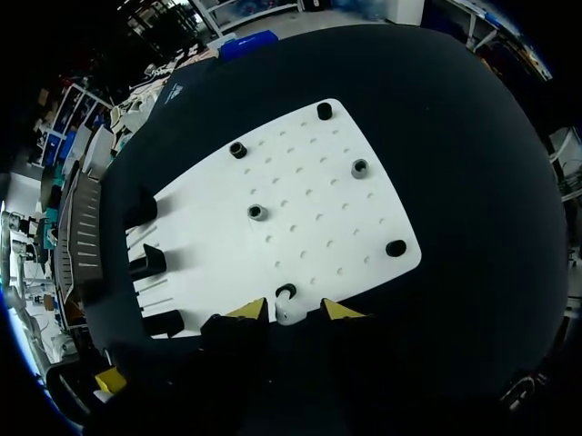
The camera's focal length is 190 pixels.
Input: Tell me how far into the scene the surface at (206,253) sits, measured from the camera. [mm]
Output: roughly 151 mm
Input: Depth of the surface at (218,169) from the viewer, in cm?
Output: roughly 15.9 cm
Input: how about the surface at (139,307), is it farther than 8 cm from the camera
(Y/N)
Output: Y
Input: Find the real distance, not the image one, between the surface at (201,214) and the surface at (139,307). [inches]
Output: roughly 6.8 in
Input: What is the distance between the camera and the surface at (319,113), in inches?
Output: roughly 5.4 in
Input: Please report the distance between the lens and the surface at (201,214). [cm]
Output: roughly 15.7 cm
